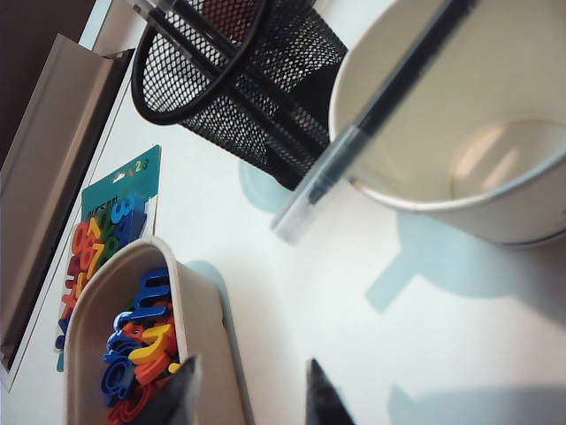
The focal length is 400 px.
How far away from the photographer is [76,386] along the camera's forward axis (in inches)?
9.64

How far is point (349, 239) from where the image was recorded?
0.207m

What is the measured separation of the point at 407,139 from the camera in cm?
14.6

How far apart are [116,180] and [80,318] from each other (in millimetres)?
167

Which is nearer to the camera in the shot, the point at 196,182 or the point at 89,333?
the point at 89,333

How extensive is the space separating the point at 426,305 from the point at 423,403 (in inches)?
1.52

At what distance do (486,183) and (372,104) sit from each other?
90 millimetres

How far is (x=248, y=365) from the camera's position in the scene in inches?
8.84

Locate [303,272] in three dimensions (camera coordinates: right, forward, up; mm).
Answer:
(7, 219, -32)

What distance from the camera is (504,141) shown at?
0.548ft

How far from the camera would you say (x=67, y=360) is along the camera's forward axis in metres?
0.251

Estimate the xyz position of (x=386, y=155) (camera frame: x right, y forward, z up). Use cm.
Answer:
(3.2, 13.5, 2.0)

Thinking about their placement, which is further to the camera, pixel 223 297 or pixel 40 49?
pixel 40 49

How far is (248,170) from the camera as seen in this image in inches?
10.75

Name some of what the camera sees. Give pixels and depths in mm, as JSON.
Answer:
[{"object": "number card", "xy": [111, 222], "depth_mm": 347}]

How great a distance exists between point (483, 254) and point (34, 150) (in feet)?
1.641

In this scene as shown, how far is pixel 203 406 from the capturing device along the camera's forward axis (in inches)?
7.11

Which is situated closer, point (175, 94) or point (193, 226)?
point (175, 94)
